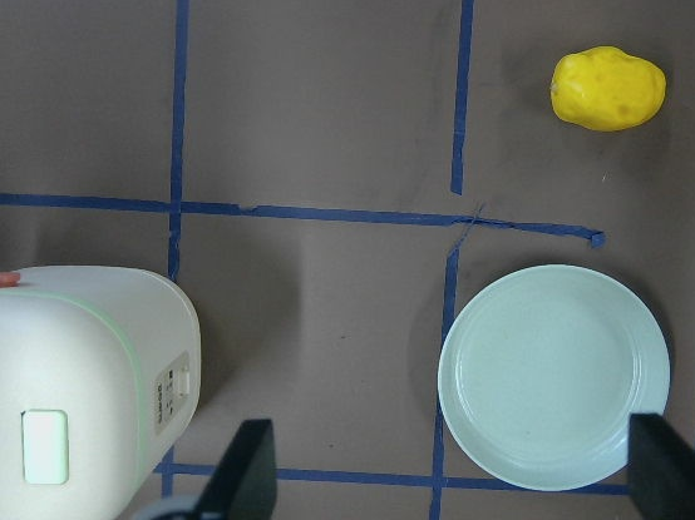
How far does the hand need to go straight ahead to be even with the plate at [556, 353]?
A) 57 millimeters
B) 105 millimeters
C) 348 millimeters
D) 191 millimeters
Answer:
C) 348 millimeters
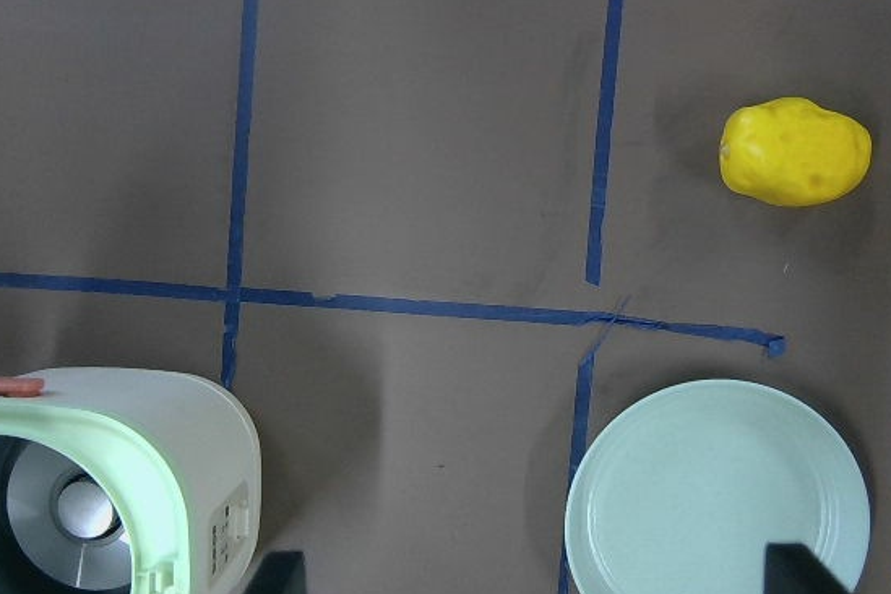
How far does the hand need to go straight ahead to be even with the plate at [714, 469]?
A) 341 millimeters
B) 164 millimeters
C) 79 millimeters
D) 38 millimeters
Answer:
A) 341 millimeters
